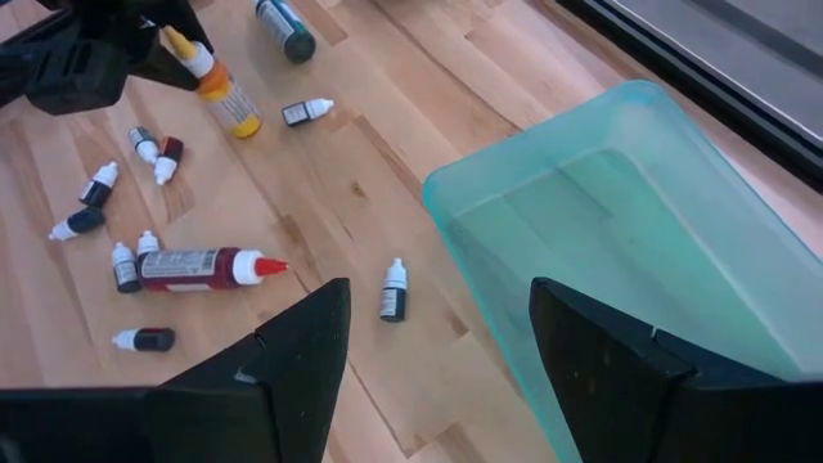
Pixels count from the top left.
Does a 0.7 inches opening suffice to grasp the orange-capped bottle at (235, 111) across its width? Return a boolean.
False
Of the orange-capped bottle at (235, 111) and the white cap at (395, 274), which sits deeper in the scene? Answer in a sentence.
The orange-capped bottle lies farther out.
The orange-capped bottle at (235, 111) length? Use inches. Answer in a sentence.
It measures roughly 4.5 inches.
